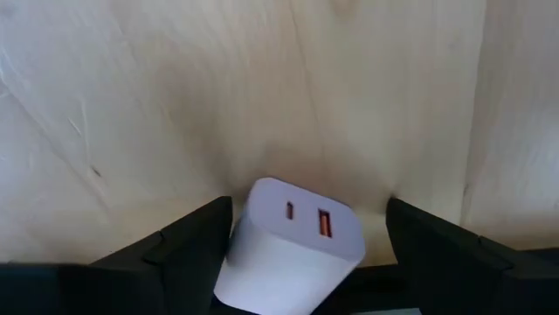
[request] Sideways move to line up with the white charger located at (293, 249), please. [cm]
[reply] left: 0.7 cm
